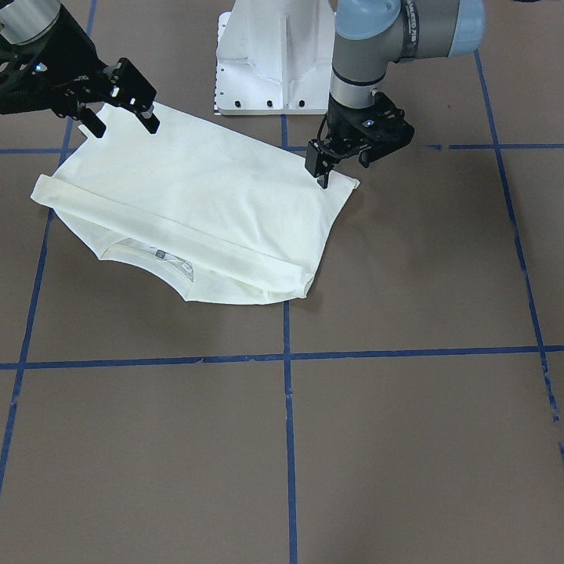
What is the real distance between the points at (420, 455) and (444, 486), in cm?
5.2
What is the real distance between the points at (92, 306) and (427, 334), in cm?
53.0
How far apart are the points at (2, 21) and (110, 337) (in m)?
0.449
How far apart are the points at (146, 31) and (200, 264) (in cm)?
55.4
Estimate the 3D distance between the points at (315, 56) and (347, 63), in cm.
36.7
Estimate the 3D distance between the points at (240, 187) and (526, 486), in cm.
65.7
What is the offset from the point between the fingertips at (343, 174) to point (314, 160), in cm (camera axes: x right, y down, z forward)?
-4.8, -0.3, -9.3
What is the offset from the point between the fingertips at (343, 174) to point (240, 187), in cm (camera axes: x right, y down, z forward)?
-18.1, 1.9, 2.0
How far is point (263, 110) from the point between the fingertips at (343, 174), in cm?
22.5
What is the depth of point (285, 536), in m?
0.729
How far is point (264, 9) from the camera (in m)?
0.913
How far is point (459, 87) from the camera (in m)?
1.080
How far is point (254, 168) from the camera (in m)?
0.955
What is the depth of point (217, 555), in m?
0.718
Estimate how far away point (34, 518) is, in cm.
72.5
